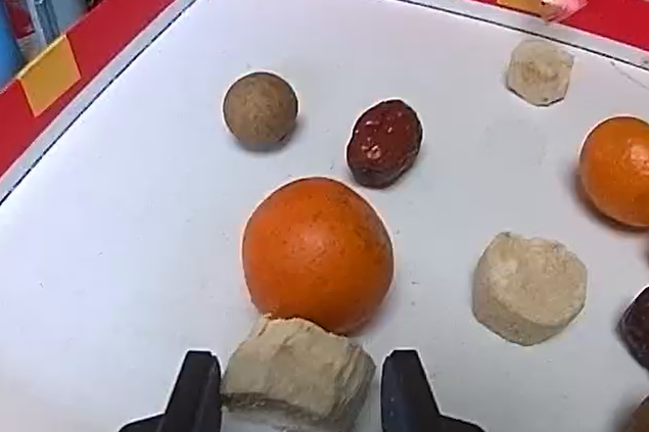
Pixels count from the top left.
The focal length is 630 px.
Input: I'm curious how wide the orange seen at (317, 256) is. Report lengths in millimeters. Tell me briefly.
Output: About 33 millimetres, judging by the image.
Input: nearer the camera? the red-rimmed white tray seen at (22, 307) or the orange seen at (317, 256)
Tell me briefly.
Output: Going with the orange.
